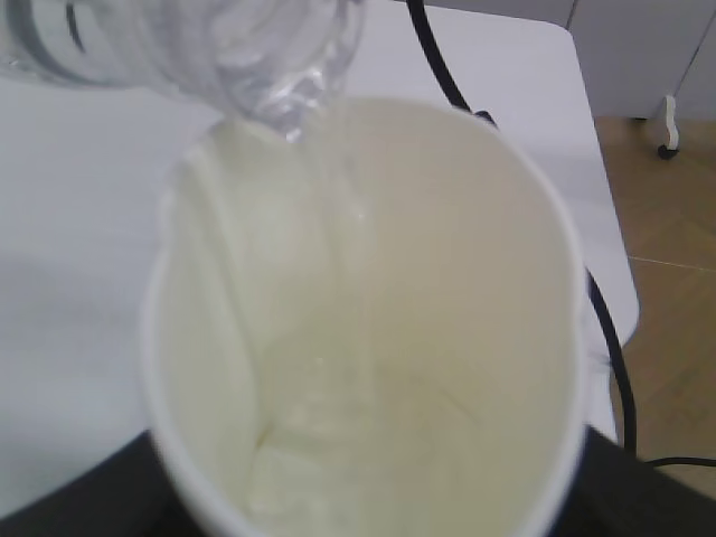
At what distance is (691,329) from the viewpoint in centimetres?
99.8

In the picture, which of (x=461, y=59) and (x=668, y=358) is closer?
(x=461, y=59)

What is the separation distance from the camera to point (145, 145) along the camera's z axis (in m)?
0.346

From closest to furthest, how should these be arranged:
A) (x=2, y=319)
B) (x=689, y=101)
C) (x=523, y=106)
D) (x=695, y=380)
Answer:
1. (x=2, y=319)
2. (x=523, y=106)
3. (x=695, y=380)
4. (x=689, y=101)

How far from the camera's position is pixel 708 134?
1.402 meters

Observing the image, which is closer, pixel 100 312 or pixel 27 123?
pixel 100 312

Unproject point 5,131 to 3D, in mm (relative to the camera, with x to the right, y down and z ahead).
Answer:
(-219, -74, 345)

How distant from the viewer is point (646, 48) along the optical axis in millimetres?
1180

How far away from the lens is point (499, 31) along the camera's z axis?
1.699 feet

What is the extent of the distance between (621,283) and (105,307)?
26.0cm

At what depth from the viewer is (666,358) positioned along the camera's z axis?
95.0 centimetres

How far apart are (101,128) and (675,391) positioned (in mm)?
928

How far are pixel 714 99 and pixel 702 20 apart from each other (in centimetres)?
21.9

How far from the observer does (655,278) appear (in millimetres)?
1083

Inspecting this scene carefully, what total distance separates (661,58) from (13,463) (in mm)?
1354

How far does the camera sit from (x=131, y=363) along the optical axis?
237 mm

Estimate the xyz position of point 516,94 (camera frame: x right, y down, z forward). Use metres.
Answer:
(0.124, -0.122, 0.434)
